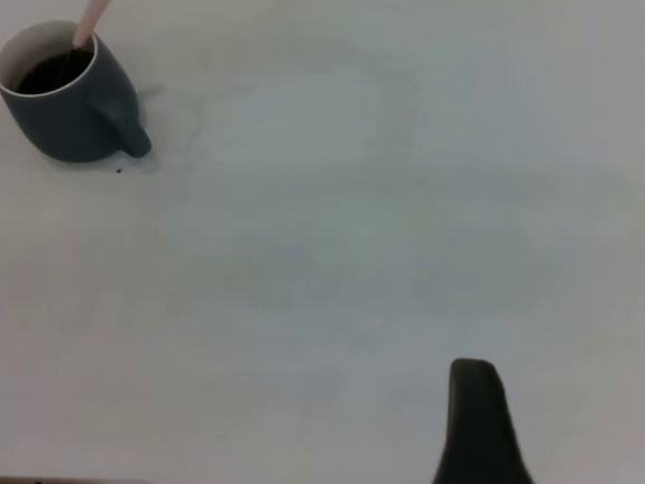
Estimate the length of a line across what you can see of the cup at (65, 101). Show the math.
True span ≈ 8.1 cm
Edges: (19, 126), (123, 71)
Span in the image = √((123 − 19)² + (126 − 71)²) = 118 px
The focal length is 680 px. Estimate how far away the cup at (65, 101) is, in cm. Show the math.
Distance from the camera = focal length × true span ÷ span in the image = 680 × 8.1 ÷ 118 = 46.7 cm
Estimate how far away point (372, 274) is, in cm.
46.7
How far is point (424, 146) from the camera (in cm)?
51.7
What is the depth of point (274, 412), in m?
0.424
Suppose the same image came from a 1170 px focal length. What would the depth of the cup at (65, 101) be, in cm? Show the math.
Distance from the camera = focal length × true span ÷ span in the image = 1170 × 8.1 ÷ 118 = 80.3 cm
